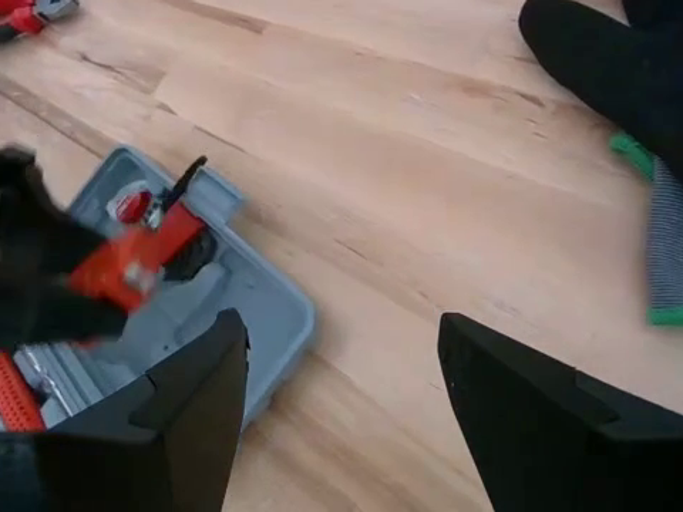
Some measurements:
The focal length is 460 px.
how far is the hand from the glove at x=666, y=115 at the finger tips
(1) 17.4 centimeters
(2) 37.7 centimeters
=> 1
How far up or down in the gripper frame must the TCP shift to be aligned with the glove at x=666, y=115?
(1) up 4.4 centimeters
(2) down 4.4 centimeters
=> 1
